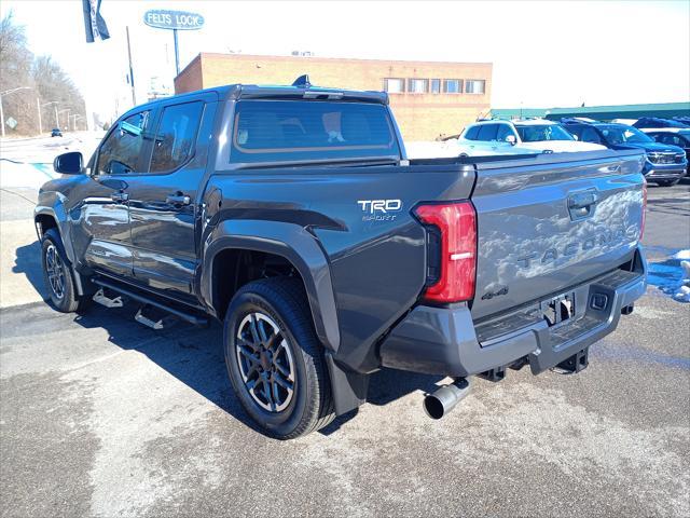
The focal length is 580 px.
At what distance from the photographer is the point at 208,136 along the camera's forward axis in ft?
12.5

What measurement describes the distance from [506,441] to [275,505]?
1.40m

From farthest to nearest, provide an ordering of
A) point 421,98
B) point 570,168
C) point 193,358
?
point 421,98, point 193,358, point 570,168

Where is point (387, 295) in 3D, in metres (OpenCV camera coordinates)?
(0.19, 0.17, 2.63)

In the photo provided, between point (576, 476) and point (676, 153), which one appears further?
point (676, 153)

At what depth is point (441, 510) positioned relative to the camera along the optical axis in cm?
277

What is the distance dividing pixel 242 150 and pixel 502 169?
1934 mm

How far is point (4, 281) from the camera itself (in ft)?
24.3

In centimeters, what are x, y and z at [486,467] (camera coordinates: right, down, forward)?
(77, 113, 312)

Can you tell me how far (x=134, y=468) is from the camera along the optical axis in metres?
3.24

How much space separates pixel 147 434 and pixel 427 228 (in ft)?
7.61

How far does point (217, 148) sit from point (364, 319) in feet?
5.56

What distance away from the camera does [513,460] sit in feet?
10.4

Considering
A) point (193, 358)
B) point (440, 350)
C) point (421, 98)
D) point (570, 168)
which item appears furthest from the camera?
point (421, 98)

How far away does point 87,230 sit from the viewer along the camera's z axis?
5.35m

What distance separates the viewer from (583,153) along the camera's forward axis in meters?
3.11

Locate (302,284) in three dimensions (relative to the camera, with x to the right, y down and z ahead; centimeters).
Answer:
(-25, 15, 332)

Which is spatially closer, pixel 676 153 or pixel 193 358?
pixel 193 358

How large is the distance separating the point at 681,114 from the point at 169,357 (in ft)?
159

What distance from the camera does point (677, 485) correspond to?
2.90 meters

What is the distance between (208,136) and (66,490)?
7.36ft

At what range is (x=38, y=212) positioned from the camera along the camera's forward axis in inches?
249

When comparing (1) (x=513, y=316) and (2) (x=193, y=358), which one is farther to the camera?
(2) (x=193, y=358)
